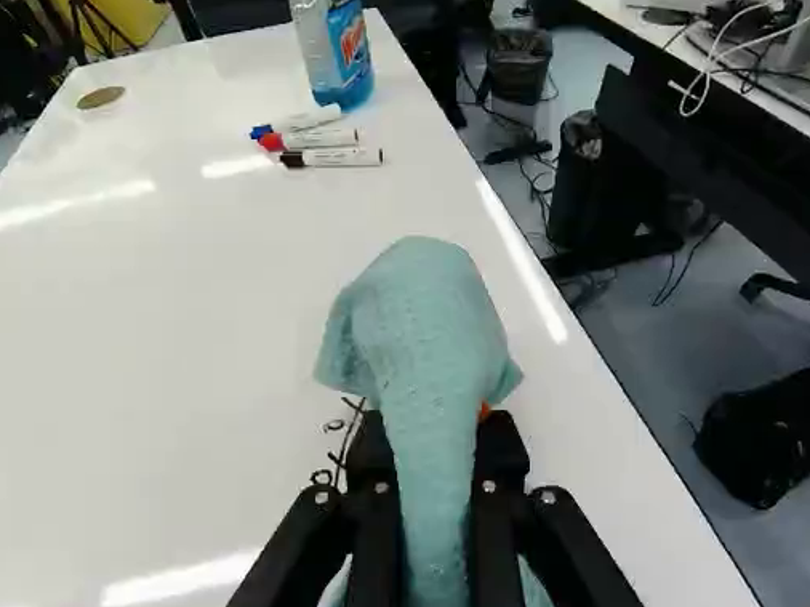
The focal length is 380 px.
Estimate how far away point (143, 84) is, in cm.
62.6
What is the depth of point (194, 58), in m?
0.680
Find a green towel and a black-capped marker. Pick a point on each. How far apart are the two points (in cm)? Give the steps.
Green towel: pixel (415, 343), depth ≈ 14.7 cm
Black-capped marker: pixel (351, 156), depth ≈ 43.6 cm
Gap in the image plane ≈ 22.6 cm
Depth gap = 43.6 − 14.7 = 28.9 cm
Straight-line distance = √(gap in the image plane² + depth gap²) = √(22.6² + 28.9²) = 36.7 cm
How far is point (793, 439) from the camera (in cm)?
76.0
